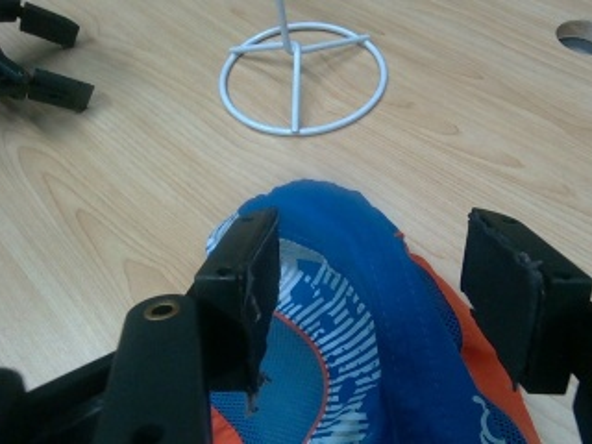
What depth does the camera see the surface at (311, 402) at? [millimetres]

171

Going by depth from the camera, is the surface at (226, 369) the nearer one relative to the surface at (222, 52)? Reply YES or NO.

YES

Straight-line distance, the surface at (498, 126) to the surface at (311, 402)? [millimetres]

236

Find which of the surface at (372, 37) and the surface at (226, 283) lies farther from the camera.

surface at (372, 37)

